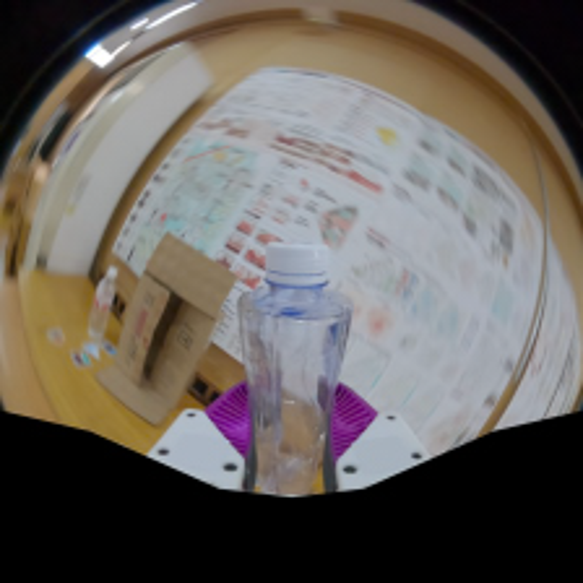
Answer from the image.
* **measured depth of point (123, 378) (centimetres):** 44
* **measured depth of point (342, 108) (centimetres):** 64
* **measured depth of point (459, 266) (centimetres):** 56
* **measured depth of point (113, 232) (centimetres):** 75
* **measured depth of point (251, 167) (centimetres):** 67
